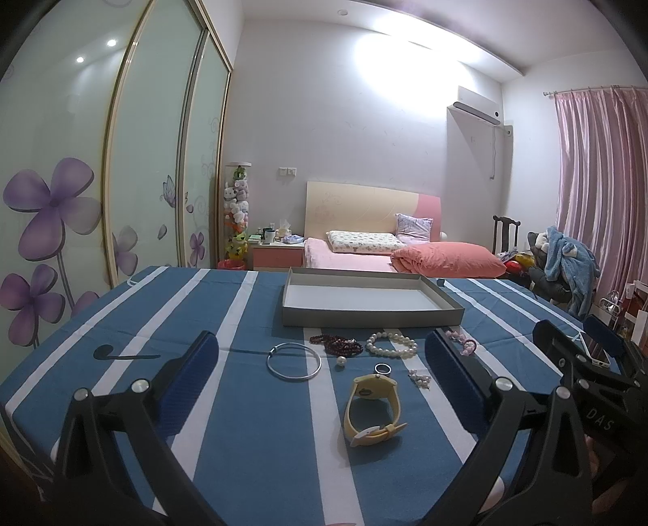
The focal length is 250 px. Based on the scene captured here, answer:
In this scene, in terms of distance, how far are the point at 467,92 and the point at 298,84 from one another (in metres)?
1.999

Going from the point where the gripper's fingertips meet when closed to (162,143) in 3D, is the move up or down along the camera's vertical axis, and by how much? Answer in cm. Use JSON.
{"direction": "up", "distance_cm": 73.6}

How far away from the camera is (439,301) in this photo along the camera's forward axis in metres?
0.491

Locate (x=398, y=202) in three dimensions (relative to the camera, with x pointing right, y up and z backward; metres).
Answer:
(0.779, 0.642, -2.445)

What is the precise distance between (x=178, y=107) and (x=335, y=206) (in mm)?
1675

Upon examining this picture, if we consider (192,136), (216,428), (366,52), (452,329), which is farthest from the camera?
(366,52)

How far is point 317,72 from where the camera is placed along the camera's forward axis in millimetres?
2037

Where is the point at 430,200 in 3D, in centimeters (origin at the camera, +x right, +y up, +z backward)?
(117.0, 69.0, -248.2)

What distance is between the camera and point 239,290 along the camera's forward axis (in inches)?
19.64

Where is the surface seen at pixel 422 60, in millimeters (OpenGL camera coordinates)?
(1192, 2460, -2067)

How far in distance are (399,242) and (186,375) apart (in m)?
2.264

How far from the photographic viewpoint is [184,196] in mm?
1446

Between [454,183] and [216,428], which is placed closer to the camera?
[216,428]

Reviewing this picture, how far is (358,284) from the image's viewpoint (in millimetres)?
577

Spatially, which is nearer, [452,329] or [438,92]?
[452,329]

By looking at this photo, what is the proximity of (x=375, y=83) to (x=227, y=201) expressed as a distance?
199.0 centimetres

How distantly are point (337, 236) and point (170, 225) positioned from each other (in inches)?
55.23

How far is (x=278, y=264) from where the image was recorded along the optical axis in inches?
85.88

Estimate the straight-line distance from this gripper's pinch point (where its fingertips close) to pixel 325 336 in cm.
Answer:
23.5

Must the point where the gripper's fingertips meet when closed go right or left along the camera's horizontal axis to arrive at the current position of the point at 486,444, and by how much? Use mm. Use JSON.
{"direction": "right", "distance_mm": 42}

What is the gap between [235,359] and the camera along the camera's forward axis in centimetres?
29.0

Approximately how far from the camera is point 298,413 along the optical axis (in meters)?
0.219

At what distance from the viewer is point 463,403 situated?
69mm

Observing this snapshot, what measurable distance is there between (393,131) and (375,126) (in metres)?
0.214

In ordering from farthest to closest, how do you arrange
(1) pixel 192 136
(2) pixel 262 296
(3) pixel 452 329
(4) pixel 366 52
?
1. (4) pixel 366 52
2. (1) pixel 192 136
3. (2) pixel 262 296
4. (3) pixel 452 329

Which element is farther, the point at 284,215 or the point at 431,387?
the point at 284,215

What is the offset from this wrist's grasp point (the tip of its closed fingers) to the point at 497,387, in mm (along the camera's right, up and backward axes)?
(58, -6, 71)
